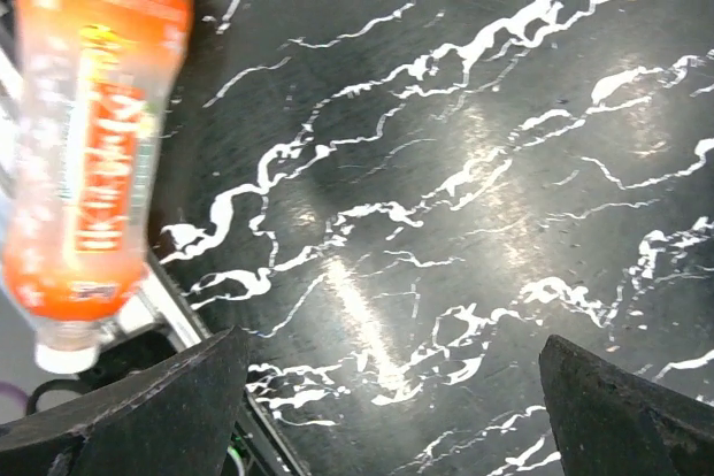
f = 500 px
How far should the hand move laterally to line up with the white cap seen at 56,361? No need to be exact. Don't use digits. left by nineteen centimetres
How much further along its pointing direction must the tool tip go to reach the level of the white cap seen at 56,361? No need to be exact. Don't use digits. six centimetres
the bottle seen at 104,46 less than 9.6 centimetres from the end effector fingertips no
